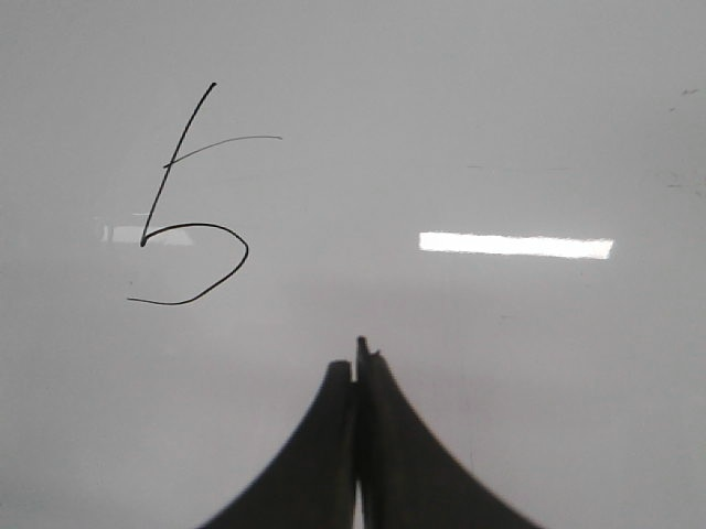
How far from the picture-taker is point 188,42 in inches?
16.09

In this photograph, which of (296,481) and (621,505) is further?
(621,505)

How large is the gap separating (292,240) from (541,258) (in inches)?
6.68

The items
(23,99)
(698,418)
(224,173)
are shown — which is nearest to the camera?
(698,418)

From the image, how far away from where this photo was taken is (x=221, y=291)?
1.308 ft

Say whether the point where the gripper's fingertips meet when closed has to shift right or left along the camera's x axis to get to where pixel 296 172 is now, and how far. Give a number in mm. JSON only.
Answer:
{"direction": "left", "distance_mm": 41}

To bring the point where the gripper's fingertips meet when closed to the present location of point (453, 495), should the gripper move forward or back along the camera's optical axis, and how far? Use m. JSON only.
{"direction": "back", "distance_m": 0.050}

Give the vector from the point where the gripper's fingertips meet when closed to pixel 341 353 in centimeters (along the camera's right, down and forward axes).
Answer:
(-0.9, 3.9, 26.3)

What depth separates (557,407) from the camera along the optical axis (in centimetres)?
35.0

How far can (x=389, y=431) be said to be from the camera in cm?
8.3

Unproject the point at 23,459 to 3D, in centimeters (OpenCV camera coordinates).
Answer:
(-25.3, 16.1, 42.6)

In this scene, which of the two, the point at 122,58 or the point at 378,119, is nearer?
the point at 378,119

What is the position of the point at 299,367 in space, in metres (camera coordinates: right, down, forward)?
(-0.036, 0.082, 0.385)

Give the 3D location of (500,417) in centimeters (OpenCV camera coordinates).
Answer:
(9.8, 10.8, 35.7)

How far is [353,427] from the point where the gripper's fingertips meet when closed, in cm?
3.0

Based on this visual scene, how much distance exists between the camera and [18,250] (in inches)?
17.03

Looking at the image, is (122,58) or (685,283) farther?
(122,58)

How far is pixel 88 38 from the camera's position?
0.42 meters

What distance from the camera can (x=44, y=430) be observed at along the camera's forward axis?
423 mm

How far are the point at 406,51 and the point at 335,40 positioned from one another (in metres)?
0.05

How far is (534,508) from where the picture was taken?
0.35 meters

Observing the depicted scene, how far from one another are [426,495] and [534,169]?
12.78 inches

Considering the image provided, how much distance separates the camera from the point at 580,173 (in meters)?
0.35

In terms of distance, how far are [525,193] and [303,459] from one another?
0.32 meters

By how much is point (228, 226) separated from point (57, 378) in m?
0.18

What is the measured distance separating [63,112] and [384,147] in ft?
0.84

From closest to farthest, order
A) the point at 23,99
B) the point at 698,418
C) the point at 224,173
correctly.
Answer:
the point at 698,418 → the point at 224,173 → the point at 23,99
